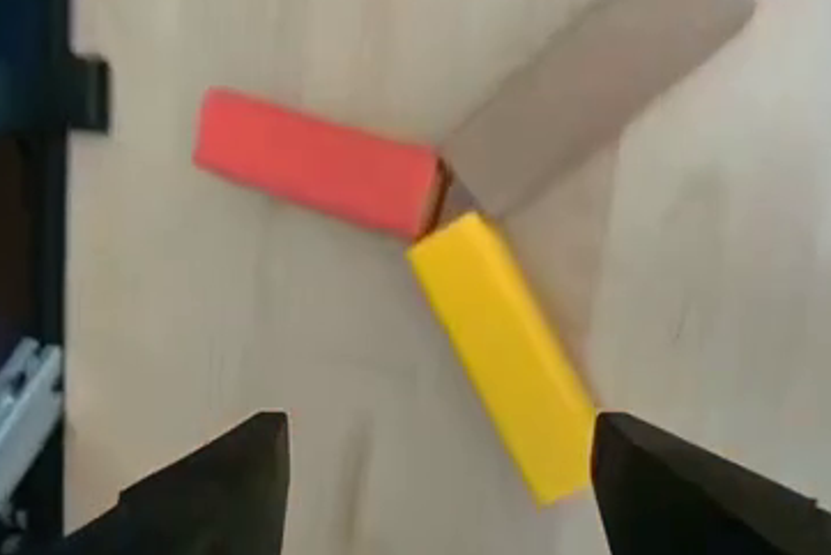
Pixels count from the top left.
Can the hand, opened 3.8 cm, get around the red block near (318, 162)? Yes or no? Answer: yes
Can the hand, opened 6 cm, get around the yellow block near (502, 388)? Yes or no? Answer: yes
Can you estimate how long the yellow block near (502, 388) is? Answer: around 7.4 cm
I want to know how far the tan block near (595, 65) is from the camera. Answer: around 17.4 cm
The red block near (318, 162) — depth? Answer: around 20.3 cm
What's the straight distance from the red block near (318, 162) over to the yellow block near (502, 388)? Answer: around 7.8 cm
